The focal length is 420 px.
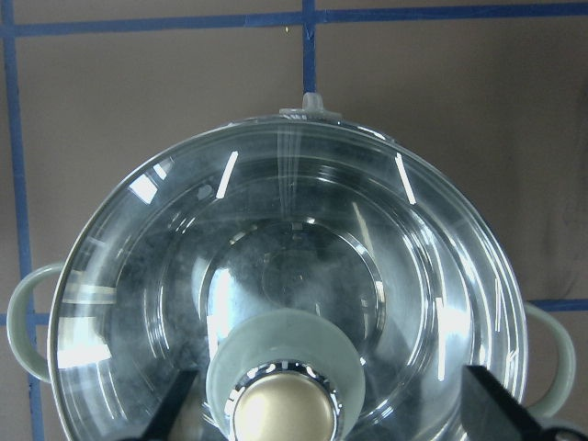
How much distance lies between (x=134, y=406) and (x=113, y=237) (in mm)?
101

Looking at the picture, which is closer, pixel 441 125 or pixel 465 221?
pixel 465 221

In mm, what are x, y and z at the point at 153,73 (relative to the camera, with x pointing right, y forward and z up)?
(-116, 339, 116)

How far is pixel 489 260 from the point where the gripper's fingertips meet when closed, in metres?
0.107

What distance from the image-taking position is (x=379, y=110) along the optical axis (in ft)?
1.109

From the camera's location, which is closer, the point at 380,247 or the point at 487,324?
the point at 487,324

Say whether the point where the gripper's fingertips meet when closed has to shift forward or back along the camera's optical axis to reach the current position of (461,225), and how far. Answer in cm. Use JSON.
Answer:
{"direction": "forward", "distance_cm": 5.5}

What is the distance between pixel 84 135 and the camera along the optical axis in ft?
1.128

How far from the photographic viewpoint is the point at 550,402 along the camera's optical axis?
0.232 m

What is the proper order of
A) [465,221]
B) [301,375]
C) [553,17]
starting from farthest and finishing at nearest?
[553,17], [465,221], [301,375]

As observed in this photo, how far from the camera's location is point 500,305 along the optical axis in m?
0.217

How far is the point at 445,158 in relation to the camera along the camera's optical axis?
34.0 cm

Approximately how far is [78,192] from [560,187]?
15.38 inches

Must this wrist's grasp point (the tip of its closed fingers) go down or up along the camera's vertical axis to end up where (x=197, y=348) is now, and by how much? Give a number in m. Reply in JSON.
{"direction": "down", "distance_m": 0.032}

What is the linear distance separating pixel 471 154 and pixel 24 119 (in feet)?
1.190

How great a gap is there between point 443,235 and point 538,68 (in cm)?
20.0

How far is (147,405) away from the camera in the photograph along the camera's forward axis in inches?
9.89

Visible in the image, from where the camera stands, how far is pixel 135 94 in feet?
1.117

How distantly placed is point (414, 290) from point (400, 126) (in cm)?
13.3

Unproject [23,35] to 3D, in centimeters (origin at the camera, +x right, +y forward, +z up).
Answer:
(-22.2, 33.9, 14.7)

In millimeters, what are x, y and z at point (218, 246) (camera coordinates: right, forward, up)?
(-57, 297, -20)

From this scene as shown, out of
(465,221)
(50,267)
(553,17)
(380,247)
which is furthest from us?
(553,17)

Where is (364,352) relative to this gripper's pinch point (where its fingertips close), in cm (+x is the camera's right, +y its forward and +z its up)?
(3.6, 14.9, -3.8)

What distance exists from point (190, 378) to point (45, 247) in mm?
280

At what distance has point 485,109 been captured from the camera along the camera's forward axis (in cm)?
33.6

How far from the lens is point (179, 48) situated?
1.107ft
